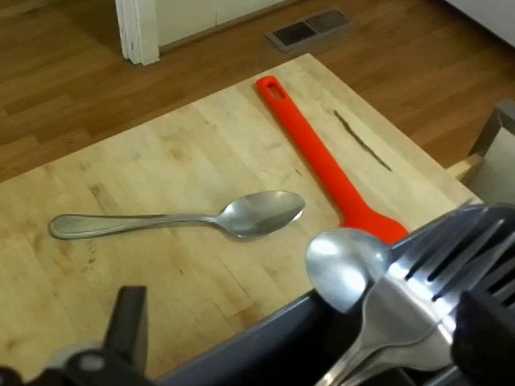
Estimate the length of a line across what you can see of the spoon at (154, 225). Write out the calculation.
Physical size ≈ 18.8 cm
Endpoints: (57, 237), (303, 209)
Size in the image = √((303 − 57)² + (237 − 209)²) = 248 px
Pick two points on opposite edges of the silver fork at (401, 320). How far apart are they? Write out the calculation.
Physical size ≈ 2.6 cm
Endpoints: (370, 291), (421, 339)
Size in the image = √((421 − 370)² + (339 − 291)²) = 70 px
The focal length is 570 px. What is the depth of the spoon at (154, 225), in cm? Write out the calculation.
Distance from the camera = focal length × physical size ÷ size in the image = 570 × 18.8 ÷ 248 = 43.2 cm
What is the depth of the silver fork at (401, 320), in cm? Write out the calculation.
Distance from the camera = focal length × physical size ÷ size in the image = 570 × 2.6 ÷ 70 = 21.2 cm
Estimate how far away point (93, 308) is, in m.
0.408
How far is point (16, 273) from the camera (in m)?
0.425
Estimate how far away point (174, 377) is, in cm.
21.3
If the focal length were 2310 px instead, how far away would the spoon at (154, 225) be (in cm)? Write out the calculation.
Distance from the camera = focal length × physical size ÷ size in the image = 2310 × 18.8 ÷ 248 = 175.1 cm
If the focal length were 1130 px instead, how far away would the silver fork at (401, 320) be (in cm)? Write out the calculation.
Distance from the camera = focal length × physical size ÷ size in the image = 1130 × 2.6 ÷ 70 = 42.0 cm
